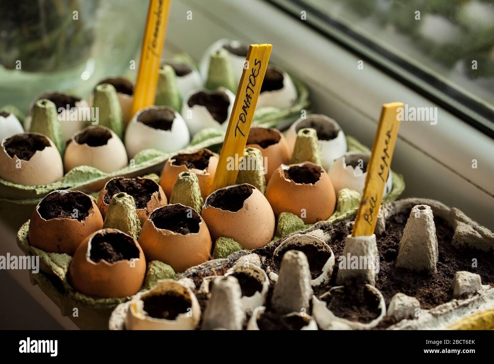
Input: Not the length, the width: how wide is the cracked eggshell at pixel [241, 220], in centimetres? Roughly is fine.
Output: 5 centimetres
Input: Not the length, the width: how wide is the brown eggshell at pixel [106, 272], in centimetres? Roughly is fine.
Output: 4 centimetres
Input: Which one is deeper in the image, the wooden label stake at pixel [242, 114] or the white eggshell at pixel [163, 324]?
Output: the wooden label stake
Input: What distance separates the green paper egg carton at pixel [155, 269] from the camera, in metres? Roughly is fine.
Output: 0.53 metres
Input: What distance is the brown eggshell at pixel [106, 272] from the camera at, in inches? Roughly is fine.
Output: 20 inches
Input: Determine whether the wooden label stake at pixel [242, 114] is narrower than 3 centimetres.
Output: yes
